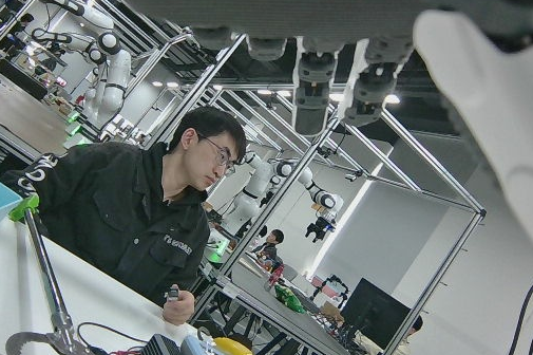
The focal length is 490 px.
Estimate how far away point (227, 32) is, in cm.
12.9
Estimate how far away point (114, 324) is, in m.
0.90
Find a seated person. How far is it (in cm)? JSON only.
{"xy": [139, 209], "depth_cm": 130.9}
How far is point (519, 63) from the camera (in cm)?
8.3
